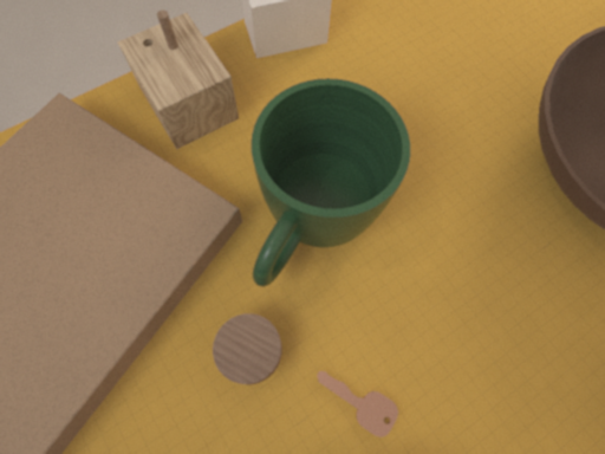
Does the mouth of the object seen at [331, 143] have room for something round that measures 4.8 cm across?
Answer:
Yes
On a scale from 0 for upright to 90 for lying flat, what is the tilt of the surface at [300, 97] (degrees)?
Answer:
2°
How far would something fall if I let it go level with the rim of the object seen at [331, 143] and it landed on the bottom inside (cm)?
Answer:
6.6 cm
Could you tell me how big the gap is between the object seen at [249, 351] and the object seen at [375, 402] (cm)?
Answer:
2.3 cm
